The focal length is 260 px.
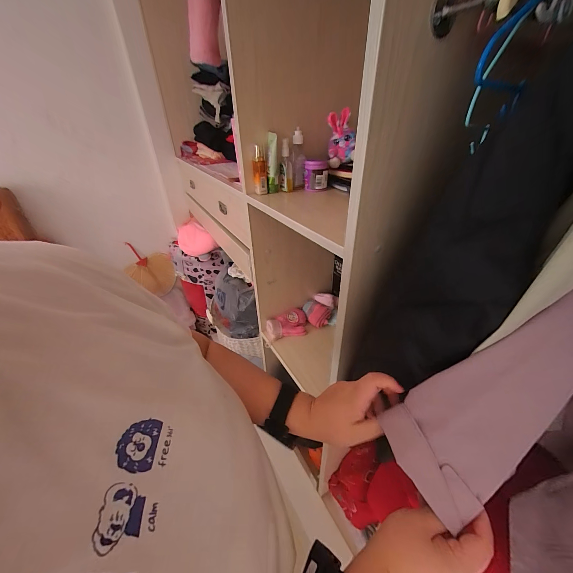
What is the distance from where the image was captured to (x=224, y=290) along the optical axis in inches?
42.20

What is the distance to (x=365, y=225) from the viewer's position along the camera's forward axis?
16.05 inches

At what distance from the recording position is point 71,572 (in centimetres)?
12.7

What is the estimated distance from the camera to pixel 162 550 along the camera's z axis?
15.9 centimetres

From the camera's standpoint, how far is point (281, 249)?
83.9 cm

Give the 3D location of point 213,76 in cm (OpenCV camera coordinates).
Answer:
(-29.5, -84.2, 103.3)

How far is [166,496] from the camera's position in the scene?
0.179 meters

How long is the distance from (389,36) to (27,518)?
1.566 ft

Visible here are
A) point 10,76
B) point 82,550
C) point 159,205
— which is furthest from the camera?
point 159,205

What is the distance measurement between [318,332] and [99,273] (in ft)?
2.767

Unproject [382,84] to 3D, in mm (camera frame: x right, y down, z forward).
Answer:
(112, -235, 300)

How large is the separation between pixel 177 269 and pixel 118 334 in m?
1.362

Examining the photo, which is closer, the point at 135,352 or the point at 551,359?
the point at 135,352

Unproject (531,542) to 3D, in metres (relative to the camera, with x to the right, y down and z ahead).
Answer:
(0.379, 0.396, 0.398)

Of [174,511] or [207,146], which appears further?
[207,146]

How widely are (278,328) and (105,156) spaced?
1058 mm

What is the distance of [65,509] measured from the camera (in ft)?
0.451

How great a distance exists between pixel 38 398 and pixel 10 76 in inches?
52.82

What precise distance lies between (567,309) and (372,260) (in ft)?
0.759

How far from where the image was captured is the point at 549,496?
407 millimetres

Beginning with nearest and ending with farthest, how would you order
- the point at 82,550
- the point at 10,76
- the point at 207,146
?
the point at 82,550 → the point at 10,76 → the point at 207,146

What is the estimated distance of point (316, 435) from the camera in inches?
13.31

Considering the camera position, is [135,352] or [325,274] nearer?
[135,352]
